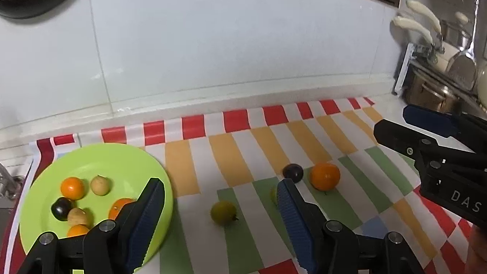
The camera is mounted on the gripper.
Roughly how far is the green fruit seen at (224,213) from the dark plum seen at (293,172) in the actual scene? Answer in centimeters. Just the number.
10.4
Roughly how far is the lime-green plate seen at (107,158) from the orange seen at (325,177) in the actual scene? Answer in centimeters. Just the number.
29.4
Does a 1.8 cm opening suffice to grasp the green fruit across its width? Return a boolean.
false
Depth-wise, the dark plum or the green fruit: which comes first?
green fruit
